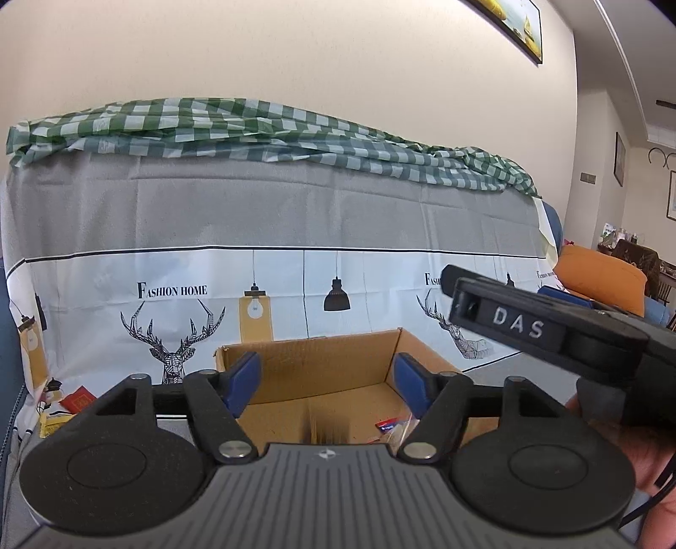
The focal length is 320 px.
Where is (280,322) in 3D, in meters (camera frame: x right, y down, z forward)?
(-0.091, 0.075, 0.585)

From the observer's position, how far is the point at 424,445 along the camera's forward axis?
6.0 cm

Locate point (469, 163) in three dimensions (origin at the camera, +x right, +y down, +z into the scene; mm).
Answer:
(440, -375, 865)

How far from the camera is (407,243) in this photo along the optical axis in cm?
72.4

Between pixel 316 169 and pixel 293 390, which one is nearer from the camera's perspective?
pixel 293 390

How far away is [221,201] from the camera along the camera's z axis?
52.8 cm

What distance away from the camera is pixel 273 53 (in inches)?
24.73

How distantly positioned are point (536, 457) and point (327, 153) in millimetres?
632

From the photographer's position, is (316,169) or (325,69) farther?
(325,69)

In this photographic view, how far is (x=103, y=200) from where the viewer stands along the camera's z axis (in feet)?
1.381

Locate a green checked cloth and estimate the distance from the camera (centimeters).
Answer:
[254,131], 52.2 centimeters

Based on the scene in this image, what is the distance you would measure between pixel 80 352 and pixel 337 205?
0.570 metres

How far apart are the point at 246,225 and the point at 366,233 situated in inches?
10.19

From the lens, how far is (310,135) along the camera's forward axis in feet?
1.915

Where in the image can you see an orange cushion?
[600, 281]

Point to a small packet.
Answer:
(391, 425)

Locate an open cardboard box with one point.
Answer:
[427, 359]

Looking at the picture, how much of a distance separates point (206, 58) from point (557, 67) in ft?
6.385

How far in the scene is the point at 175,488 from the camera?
0.045 m

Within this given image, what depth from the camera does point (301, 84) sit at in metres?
0.689

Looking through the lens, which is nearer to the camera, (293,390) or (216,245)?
(293,390)
